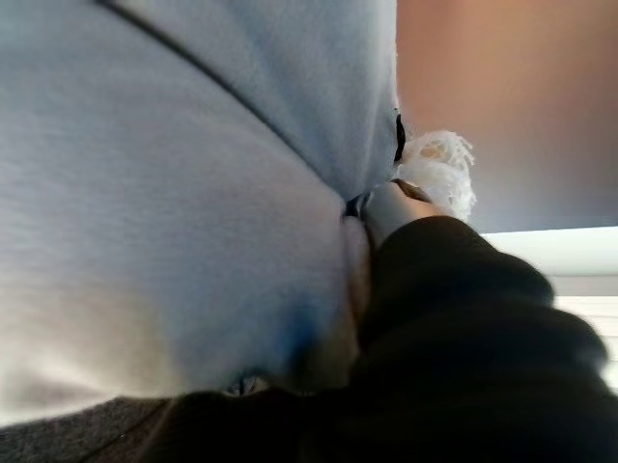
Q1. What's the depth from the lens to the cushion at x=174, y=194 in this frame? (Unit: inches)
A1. 2.3 in

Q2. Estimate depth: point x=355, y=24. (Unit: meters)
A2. 0.078 m

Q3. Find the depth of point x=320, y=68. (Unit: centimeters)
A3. 8.1 cm

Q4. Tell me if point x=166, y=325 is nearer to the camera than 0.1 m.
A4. yep

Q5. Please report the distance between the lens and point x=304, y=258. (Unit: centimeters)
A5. 7.0 cm

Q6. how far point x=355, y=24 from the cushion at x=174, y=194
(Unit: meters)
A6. 0.064 m

